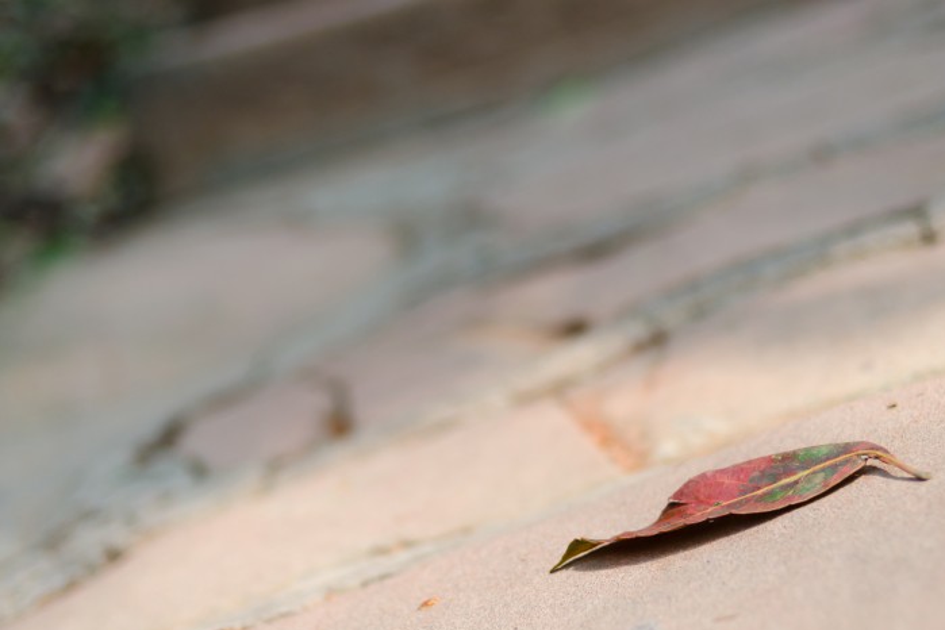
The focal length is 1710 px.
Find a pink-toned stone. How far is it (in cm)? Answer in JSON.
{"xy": [744, 227], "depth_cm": 58.4}
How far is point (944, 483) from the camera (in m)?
0.338
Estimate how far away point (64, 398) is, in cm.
72.6
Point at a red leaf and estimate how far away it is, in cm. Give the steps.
Location: (753, 488)
Edge pixels: (550, 569), (888, 450)
Span in pixels = √((888 − 550)² + (569 − 450)²) = 358 px
True span ≈ 7.6 cm
Depth = focal length × true span ÷ span in pixels = 1710 × 7.6 ÷ 358 = 36.3 cm
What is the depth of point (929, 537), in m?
0.320
